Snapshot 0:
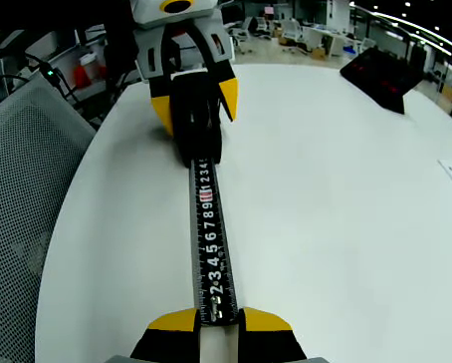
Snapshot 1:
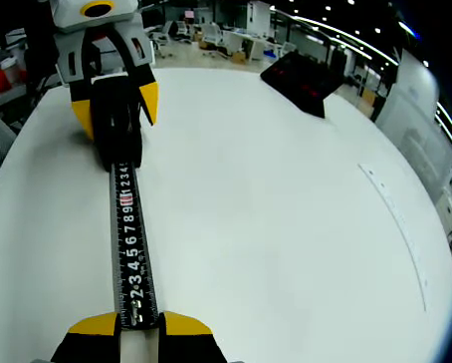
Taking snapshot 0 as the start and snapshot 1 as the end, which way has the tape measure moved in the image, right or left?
Left
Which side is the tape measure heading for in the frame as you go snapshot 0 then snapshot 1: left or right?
Left
